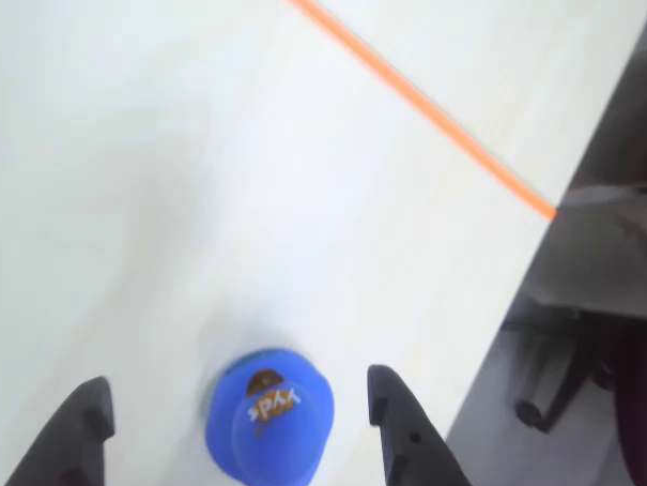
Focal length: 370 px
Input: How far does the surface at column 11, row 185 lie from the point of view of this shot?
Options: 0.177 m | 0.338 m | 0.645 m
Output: 0.177 m
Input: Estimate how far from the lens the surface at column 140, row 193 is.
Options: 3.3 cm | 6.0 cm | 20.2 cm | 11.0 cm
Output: 20.2 cm
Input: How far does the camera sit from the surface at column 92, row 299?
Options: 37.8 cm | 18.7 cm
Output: 18.7 cm
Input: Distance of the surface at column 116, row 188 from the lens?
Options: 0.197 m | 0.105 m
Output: 0.197 m
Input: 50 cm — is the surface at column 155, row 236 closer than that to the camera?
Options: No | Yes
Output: Yes
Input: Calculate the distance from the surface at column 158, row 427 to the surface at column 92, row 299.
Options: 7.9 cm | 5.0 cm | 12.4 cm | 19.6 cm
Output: 7.9 cm
